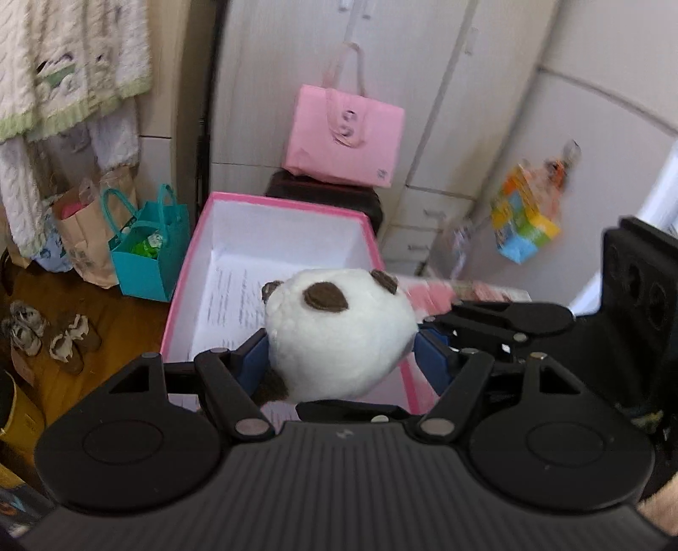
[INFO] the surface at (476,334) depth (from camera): 0.170 meters
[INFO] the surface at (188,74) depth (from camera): 0.849 meters
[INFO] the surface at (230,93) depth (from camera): 0.781 meters
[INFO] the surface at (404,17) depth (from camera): 0.699 meters
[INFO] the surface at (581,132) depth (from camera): 0.699 meters
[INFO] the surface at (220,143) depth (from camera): 0.883 meters
